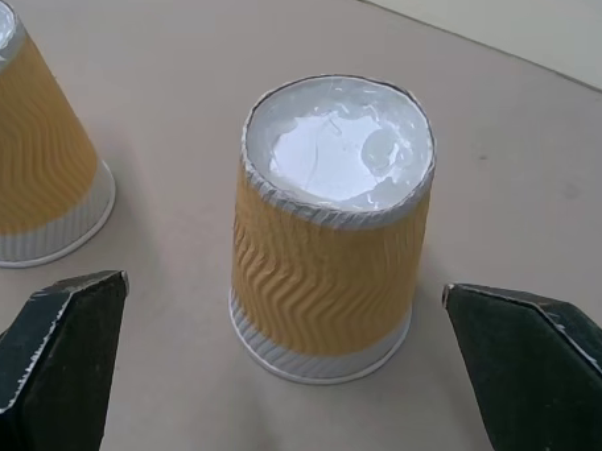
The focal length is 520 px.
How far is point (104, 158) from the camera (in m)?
0.256
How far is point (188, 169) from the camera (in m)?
0.248
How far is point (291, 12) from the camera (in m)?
0.321
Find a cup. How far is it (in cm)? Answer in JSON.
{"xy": [338, 158], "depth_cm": 13.4}
